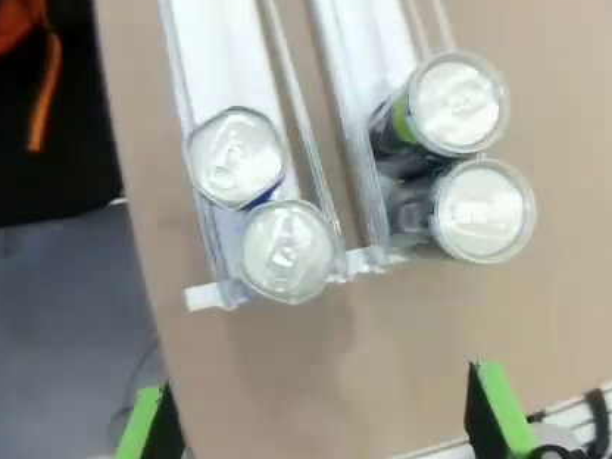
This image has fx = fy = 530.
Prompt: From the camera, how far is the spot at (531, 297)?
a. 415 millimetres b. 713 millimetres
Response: a.

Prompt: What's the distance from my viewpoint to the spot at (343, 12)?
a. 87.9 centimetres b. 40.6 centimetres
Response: b.

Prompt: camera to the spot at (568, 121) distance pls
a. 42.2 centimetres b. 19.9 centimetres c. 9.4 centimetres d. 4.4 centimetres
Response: a.

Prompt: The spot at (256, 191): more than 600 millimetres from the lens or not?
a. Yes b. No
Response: b.

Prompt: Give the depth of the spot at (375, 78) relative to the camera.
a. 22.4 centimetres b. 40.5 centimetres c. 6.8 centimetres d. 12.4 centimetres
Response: b.

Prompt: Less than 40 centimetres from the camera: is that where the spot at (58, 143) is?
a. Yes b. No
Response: b.

